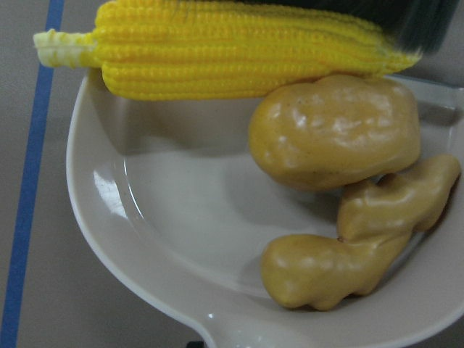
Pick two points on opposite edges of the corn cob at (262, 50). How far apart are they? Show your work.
Physical span ≈ 18.8 cm
Opposite edges: (37, 50), (395, 50)
Span in pixels = 395 - 37 = 358 px
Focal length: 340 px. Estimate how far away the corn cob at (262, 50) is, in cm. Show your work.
Depth = focal length * physical span / span in pixels = 340 * 18.8 / 358 = 17.9 cm
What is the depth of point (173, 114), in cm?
21.6
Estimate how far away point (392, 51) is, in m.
0.183
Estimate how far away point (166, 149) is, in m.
0.211
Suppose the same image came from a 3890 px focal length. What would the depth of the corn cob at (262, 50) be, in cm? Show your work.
Depth = focal length * physical span / span in pixels = 3890 * 18.8 / 358 = 204.3 cm
